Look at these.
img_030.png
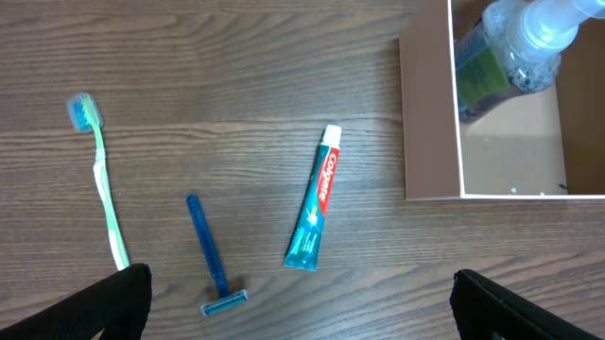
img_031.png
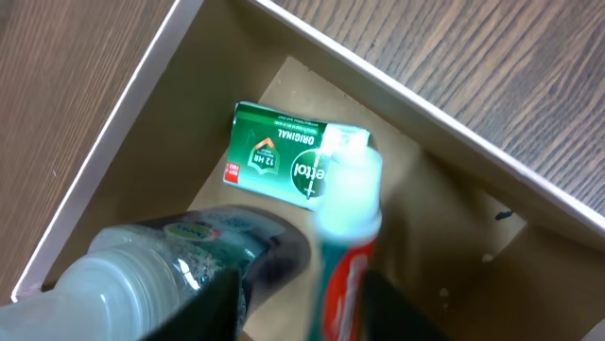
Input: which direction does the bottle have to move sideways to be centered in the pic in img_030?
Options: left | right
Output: left
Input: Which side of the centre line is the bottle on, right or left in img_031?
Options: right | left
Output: left
